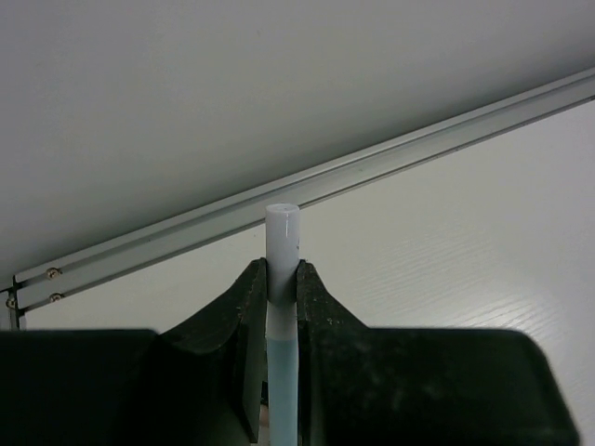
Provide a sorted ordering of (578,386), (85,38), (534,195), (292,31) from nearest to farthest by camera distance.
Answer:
1. (85,38)
2. (292,31)
3. (578,386)
4. (534,195)

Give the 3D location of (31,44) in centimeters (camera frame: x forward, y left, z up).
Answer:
(22.4, 16.7, 11.1)

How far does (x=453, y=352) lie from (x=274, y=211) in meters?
0.097

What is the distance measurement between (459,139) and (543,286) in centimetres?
18.8

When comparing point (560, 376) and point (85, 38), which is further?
point (560, 376)

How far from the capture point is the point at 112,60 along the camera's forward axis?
0.250m

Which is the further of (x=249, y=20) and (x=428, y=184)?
(x=428, y=184)

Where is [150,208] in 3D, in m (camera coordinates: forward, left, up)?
(0.391, 0.162, 0.016)

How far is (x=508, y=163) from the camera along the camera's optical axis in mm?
412

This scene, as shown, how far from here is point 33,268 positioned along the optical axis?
378mm

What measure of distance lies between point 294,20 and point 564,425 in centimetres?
30.5

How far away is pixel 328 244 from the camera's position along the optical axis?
1.223ft

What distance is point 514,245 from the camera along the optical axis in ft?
1.213

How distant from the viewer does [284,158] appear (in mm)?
412

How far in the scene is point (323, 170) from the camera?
42.1 cm

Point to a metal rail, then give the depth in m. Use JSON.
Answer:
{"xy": [418, 149], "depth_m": 0.432}

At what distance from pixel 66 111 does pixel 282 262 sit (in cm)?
23.7

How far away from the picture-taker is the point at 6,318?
36.3 centimetres
